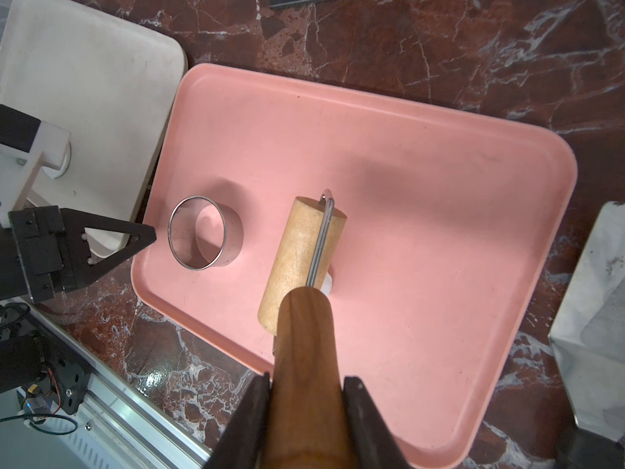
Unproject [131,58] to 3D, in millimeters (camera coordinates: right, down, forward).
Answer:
(-236, -213, 337)

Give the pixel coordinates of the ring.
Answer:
(204, 233)

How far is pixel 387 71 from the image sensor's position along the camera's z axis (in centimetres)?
24.6

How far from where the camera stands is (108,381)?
0.341 metres

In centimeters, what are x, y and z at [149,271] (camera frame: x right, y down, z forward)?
(-20.4, 4.3, 32.2)

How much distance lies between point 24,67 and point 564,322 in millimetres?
742

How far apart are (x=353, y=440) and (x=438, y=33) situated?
289 millimetres

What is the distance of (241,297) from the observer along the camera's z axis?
0.929 ft

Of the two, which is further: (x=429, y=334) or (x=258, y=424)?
(x=429, y=334)

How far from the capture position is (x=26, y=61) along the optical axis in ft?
1.317

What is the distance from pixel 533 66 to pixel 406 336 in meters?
0.228

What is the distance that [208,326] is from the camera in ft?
0.969

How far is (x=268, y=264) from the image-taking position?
0.274 metres

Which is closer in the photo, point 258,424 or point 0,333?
point 258,424

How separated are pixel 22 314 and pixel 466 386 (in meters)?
0.587

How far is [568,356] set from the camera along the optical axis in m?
0.199

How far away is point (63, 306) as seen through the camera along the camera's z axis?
0.373m
